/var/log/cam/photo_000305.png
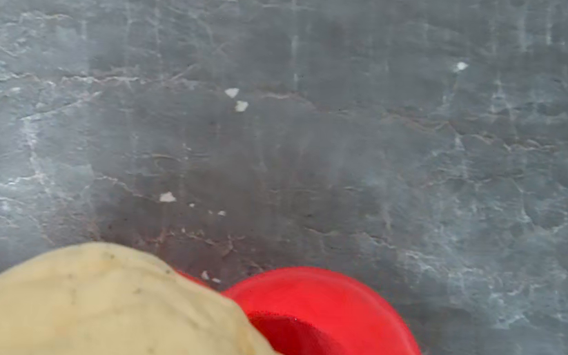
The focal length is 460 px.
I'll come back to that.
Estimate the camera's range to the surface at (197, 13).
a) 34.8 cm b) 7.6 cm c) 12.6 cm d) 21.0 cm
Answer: d
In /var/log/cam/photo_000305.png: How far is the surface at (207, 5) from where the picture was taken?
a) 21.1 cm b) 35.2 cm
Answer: a
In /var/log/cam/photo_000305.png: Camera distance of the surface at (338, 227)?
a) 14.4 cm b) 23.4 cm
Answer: b
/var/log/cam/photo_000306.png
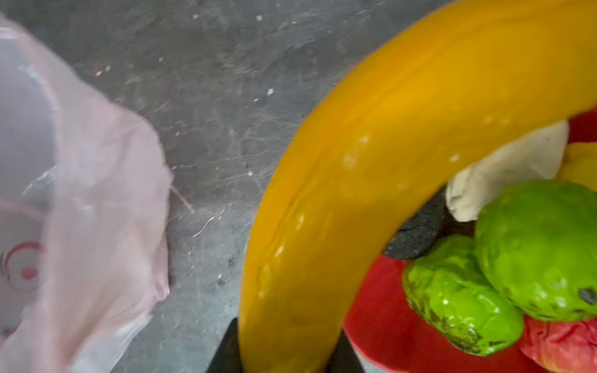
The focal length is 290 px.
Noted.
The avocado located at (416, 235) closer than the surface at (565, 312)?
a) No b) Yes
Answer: a
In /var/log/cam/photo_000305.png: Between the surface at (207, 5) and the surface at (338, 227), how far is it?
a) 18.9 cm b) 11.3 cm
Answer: b
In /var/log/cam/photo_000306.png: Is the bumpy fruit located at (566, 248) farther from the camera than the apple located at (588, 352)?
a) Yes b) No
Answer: b
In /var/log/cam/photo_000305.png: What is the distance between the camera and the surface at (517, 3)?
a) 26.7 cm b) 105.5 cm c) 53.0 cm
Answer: a
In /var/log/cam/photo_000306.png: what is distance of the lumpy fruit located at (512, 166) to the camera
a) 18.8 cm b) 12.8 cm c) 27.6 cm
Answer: a
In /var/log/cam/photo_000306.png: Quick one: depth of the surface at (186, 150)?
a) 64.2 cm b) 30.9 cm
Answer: b
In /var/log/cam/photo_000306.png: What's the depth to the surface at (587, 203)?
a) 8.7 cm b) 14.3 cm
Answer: b
